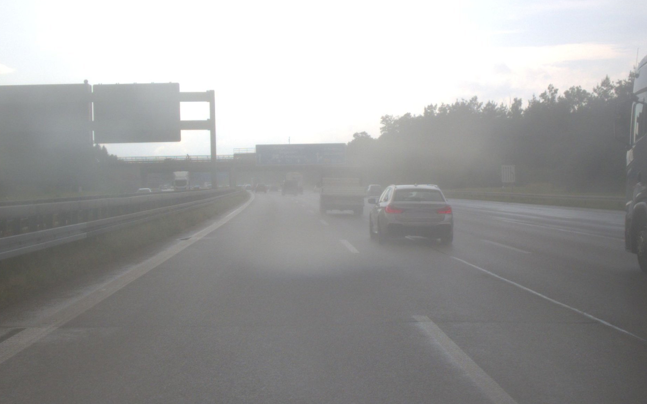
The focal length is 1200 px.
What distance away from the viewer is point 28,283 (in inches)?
617

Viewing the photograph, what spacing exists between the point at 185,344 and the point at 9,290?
4906mm

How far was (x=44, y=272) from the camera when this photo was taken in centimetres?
1686

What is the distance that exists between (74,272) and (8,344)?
7509 millimetres

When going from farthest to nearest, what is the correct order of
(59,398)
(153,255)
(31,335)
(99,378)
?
(153,255) > (31,335) > (99,378) > (59,398)

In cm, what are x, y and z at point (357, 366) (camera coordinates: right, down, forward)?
(28, 135, 994)

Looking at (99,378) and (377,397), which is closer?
(377,397)

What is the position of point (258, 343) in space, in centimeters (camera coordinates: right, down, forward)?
(-62, 133, 1131)

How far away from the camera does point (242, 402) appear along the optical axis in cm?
820

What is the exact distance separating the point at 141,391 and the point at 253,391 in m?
0.84

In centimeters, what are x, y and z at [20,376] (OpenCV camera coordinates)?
(-229, 131, 906)

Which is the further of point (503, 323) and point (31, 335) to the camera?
point (503, 323)

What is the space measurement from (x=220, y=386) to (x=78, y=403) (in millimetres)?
1113

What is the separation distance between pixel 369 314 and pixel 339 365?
3947 millimetres

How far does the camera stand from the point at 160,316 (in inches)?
531

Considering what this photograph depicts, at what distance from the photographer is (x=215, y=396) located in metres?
8.42

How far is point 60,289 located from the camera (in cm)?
1655

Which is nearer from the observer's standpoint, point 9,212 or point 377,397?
point 377,397

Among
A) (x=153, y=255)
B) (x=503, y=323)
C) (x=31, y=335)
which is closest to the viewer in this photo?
(x=31, y=335)

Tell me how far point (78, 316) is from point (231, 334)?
86.9 inches

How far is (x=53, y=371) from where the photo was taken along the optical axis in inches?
369

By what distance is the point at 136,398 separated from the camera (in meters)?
8.43

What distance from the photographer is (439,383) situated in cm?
902
